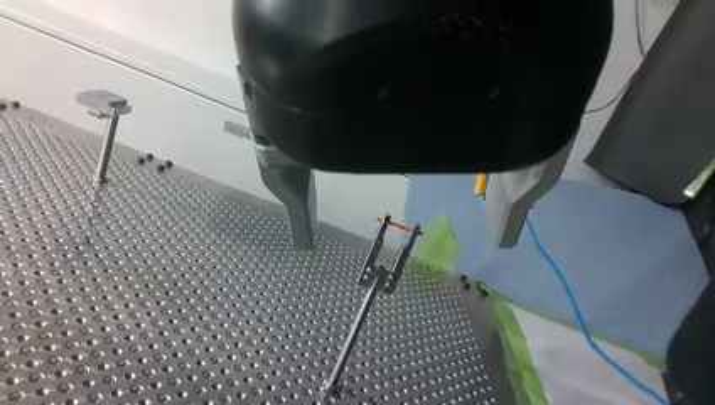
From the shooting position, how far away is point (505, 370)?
601mm

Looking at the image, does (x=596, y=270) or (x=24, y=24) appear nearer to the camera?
(x=596, y=270)

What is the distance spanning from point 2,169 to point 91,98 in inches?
5.12

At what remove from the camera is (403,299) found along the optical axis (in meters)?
0.675

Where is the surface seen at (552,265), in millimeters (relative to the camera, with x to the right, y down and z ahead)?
(381, 95, 1035)

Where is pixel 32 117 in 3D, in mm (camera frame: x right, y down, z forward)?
(-490, -150, 762)

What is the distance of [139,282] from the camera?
19.11 inches

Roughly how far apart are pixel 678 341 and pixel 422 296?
43.3 cm

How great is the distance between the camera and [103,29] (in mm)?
1391

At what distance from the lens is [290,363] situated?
18.06 inches

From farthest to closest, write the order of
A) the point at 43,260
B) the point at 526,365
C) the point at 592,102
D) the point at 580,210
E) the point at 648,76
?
the point at 592,102
the point at 648,76
the point at 580,210
the point at 526,365
the point at 43,260

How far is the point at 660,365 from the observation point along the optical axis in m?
0.837

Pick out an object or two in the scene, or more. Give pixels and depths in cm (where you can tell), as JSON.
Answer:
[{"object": "cable", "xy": [572, 296]}, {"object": "forked clip", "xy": [383, 270], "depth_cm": 41.2}]

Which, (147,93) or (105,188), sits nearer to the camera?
(105,188)

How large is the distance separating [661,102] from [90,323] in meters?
1.309

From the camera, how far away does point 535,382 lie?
60.2cm

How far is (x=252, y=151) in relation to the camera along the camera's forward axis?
49.21 inches

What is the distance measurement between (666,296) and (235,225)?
858 millimetres
